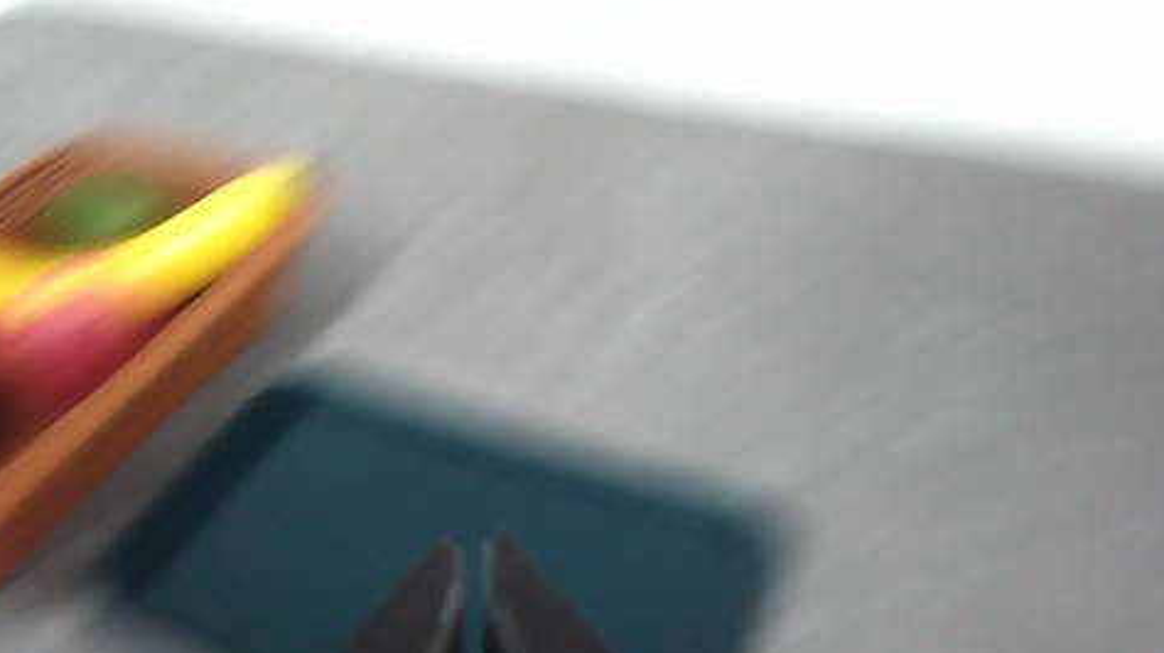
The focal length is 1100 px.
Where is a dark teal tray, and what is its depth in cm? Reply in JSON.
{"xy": [281, 536], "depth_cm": 48.9}
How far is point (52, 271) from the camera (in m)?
0.547
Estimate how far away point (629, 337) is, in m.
0.585
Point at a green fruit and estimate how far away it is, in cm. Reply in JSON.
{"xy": [106, 209], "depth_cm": 60.7}
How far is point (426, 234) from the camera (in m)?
0.675
